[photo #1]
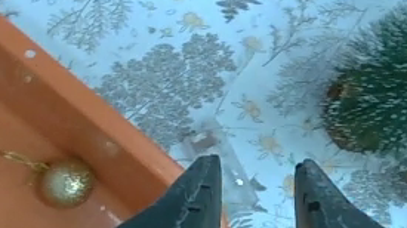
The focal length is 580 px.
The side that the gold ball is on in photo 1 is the left.
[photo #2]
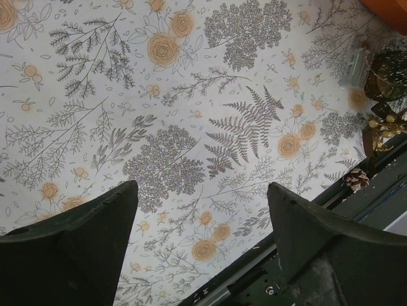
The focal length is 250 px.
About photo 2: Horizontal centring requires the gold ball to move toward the left.
